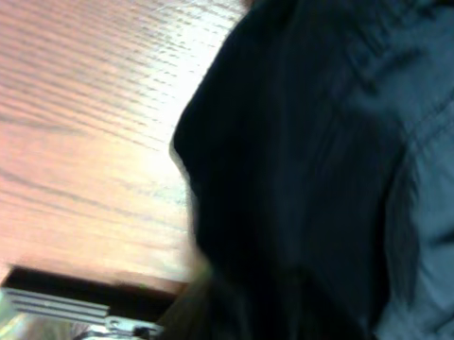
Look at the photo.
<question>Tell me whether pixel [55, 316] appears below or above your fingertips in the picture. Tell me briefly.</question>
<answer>Pixel [55, 316] appears below the fingertips in the picture.</answer>
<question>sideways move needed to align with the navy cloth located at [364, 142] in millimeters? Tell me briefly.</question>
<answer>That's 63 millimetres right.</answer>
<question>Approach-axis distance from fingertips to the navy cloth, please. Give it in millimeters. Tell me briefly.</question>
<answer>97 millimetres.</answer>
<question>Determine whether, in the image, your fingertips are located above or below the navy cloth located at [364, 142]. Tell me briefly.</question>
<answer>The fingertips appear below the navy cloth located at [364, 142] in the image.</answer>
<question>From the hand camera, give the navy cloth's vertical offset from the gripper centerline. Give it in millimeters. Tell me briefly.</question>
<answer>The navy cloth is 9 millimetres up.</answer>
